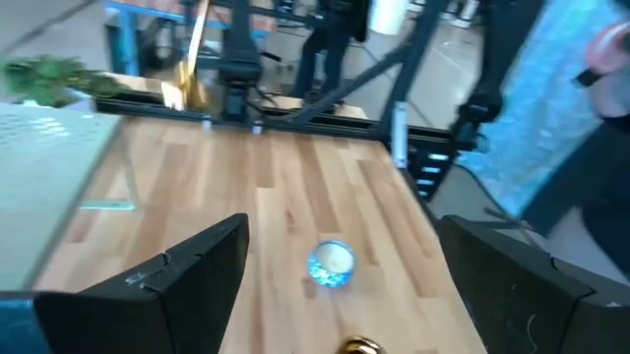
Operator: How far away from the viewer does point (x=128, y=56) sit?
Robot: 1.686 meters
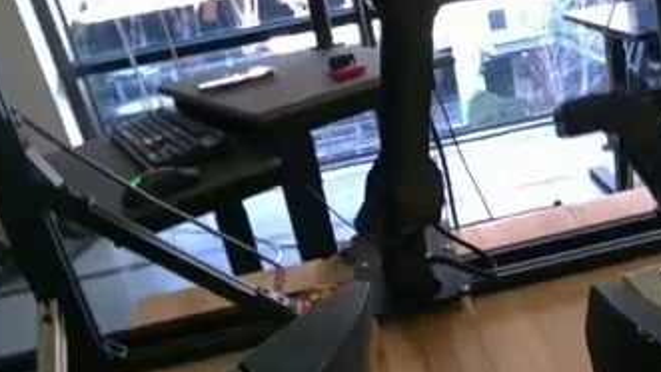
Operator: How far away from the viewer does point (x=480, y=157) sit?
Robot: 3.622 meters
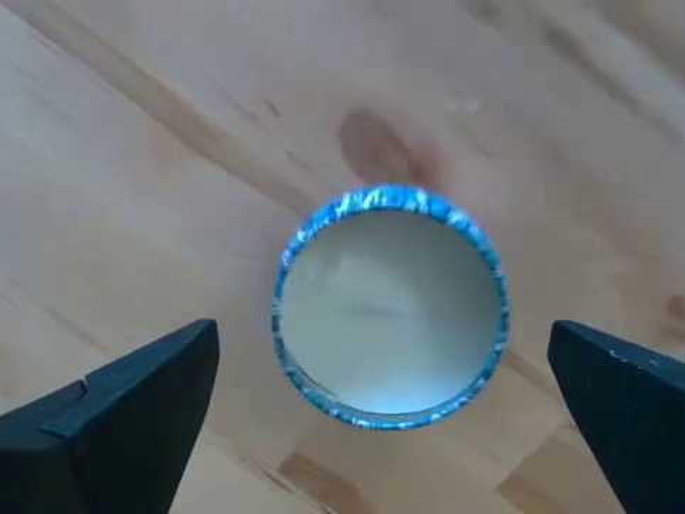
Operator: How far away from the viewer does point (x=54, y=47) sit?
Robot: 0.147 meters
